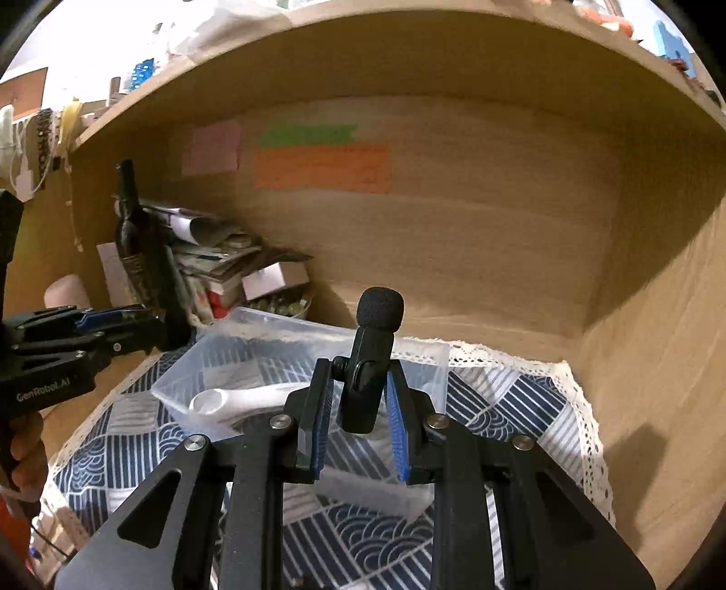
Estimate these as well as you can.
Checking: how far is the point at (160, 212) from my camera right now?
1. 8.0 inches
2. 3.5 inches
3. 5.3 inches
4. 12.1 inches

4.

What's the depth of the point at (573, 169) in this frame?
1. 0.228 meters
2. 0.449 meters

1.

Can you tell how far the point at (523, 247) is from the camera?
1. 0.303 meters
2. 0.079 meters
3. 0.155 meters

1.

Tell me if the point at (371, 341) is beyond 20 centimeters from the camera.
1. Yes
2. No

2.

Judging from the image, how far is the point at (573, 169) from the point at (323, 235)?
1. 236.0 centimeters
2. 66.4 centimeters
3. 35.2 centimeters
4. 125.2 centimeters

3.

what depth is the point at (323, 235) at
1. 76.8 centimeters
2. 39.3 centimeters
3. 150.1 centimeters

2.

